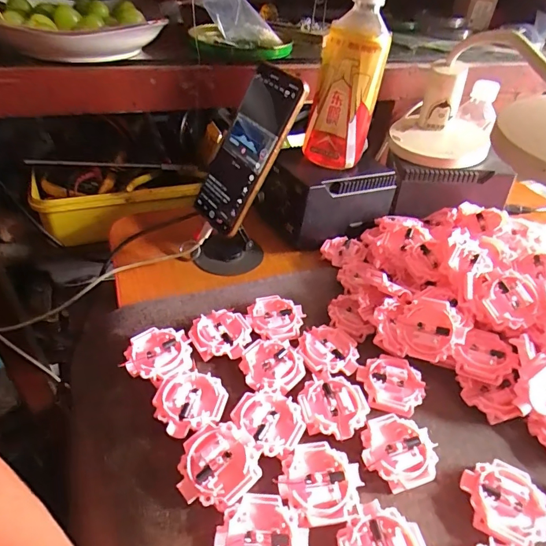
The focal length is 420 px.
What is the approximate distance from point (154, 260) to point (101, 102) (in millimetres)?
180

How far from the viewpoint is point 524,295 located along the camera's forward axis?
37.1 cm

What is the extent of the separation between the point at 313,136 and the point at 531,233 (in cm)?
26.9

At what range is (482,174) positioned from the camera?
1.769ft

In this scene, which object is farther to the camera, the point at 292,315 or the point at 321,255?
the point at 321,255

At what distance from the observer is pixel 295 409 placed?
322 mm

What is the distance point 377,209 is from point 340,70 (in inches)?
6.68

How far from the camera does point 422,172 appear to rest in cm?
53.6

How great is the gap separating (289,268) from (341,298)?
0.278ft

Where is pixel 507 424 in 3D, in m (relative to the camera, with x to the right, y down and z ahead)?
(0.194, 0.125, 0.346)

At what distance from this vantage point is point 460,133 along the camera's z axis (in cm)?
57.5

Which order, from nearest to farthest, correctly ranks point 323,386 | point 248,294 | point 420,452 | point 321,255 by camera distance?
point 420,452 → point 323,386 → point 248,294 → point 321,255

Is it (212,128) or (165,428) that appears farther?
(212,128)

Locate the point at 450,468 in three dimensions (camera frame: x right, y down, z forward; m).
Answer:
(0.131, 0.145, 0.311)

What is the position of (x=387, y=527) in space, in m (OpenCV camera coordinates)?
(0.072, 0.160, 0.263)

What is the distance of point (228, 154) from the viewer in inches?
17.08

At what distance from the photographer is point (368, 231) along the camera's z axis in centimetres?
52.7

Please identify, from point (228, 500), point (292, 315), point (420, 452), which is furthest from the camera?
point (292, 315)

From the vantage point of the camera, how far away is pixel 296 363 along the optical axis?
35.8 cm

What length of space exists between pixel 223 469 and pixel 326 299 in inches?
8.14

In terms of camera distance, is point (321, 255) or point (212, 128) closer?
point (321, 255)

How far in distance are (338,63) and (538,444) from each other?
1.307 ft

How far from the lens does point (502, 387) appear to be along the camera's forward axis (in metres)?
0.35
